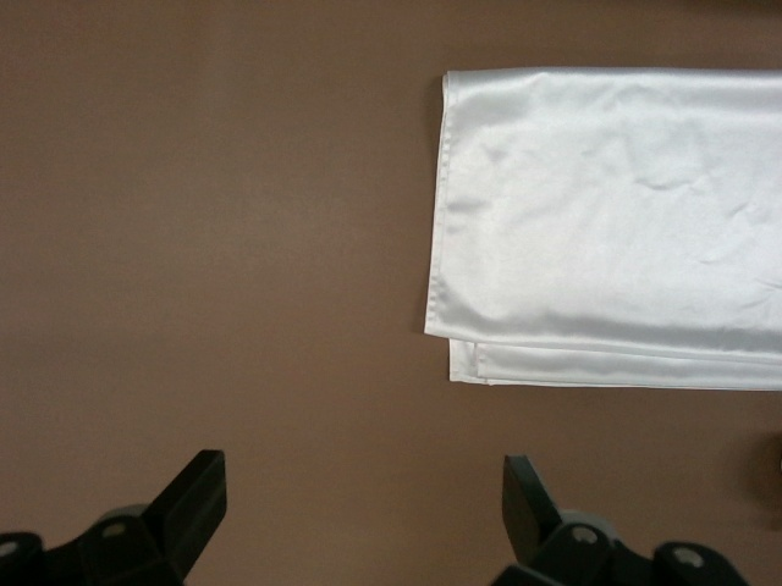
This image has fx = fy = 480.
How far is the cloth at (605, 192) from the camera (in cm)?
54.4
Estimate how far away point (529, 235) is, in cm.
54.9
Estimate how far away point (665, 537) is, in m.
0.57
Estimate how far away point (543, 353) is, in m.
0.55
